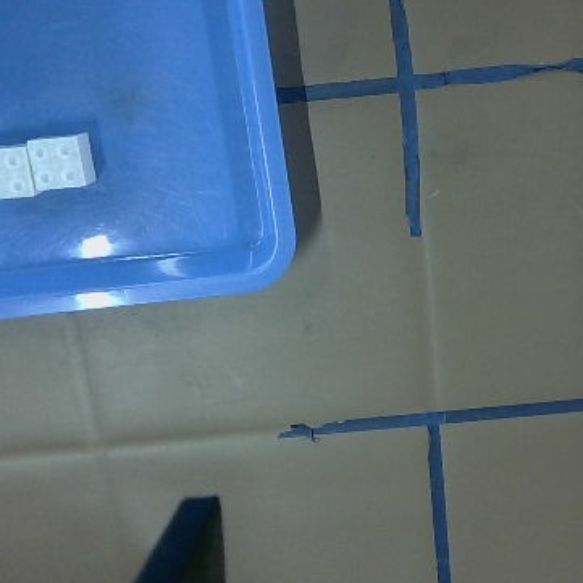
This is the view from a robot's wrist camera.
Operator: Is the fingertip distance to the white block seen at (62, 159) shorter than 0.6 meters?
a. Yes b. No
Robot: a. Yes
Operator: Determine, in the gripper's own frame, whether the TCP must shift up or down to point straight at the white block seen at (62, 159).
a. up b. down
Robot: a. up
